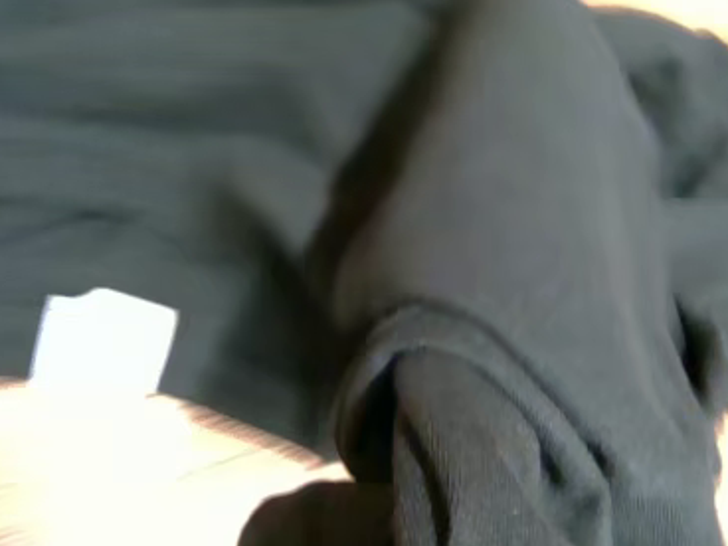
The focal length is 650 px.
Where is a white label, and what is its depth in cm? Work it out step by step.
Position in the image: (105, 331)
Endpoints: (94, 391), (114, 290)
Apparent size = √((114 − 94)² + (391 − 290)²) = 103 px
Real size ≈ 3.6 cm
Distance from the camera = focal length × real size / apparent size = 650 × 3.6 / 103 = 22.7 cm
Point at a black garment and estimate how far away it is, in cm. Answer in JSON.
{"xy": [479, 123], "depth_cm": 22.9}
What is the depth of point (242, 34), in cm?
24.5
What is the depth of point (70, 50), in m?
0.22
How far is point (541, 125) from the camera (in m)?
0.24
